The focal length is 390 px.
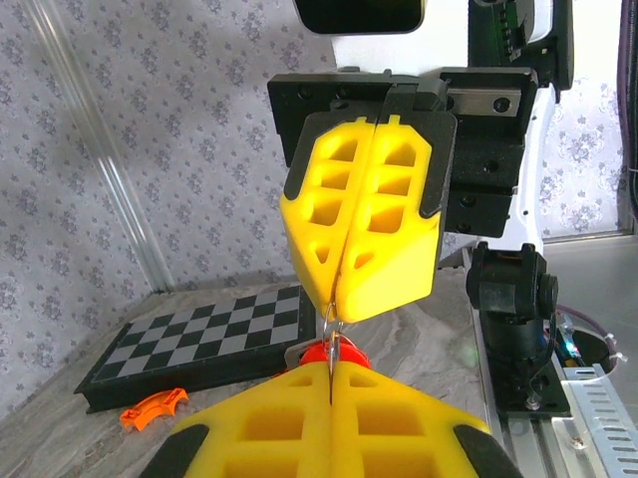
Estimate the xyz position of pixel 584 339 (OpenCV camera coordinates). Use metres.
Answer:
(0.328, 0.125, 0.487)

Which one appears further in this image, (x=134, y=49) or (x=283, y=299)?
(x=134, y=49)

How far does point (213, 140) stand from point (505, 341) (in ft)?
2.166

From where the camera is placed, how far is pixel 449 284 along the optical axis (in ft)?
2.195

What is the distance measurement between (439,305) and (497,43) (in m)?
0.456

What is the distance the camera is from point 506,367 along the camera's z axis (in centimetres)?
45.7

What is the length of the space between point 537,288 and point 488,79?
328 millimetres

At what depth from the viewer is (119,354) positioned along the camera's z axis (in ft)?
2.082

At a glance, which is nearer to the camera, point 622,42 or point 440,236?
point 440,236

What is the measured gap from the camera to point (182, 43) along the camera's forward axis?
0.748m

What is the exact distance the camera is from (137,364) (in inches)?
23.28

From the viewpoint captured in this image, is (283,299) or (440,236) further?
(283,299)

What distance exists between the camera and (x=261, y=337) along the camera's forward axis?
1.912ft

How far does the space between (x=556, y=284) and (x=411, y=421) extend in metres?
0.422

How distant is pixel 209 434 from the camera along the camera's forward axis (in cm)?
6.2

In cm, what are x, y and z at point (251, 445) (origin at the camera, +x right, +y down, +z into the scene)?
(-1.1, 3.1, 5.9)

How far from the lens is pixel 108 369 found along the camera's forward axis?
1.963ft
